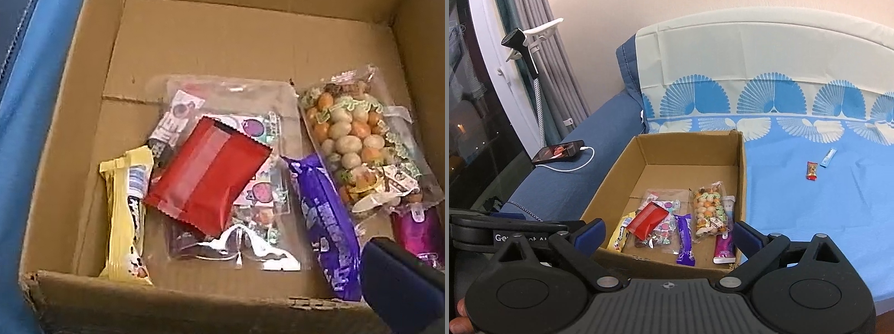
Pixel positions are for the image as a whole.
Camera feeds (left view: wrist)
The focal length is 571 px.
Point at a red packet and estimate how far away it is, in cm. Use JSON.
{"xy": [206, 177], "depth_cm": 37.5}
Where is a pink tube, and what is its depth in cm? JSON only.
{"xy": [420, 231], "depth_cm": 37.8}
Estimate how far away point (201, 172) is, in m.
0.38
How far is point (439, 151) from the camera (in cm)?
40.7
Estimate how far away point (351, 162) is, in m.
0.40
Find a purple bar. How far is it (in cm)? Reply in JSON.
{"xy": [326, 227], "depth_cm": 36.1}
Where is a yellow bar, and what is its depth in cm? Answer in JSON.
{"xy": [127, 216], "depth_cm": 35.7}
